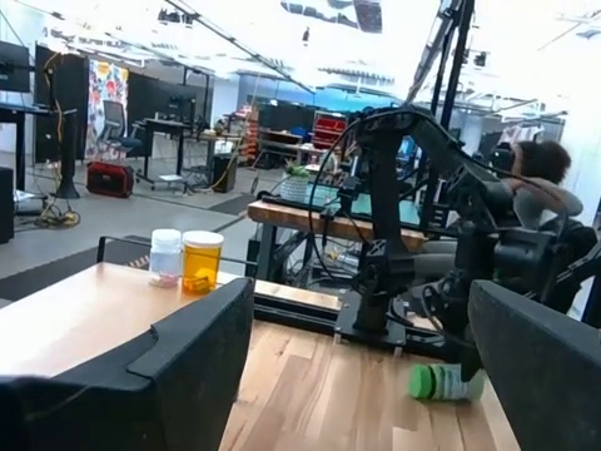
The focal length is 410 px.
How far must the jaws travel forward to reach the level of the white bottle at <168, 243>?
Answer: 35.0 cm.
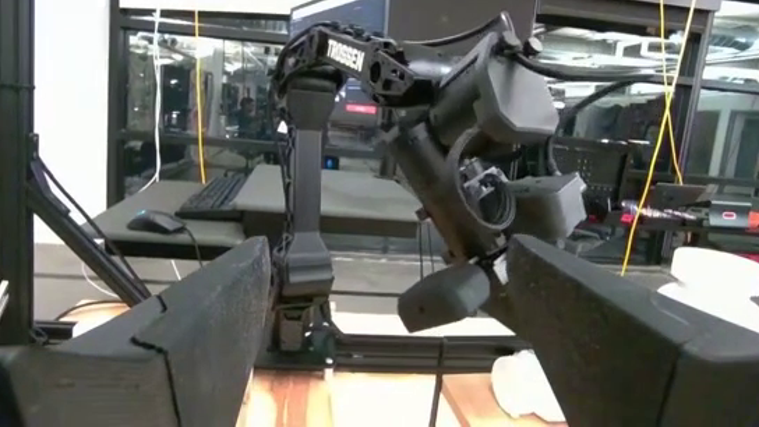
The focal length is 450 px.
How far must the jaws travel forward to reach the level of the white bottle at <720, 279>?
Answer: 16.6 cm.
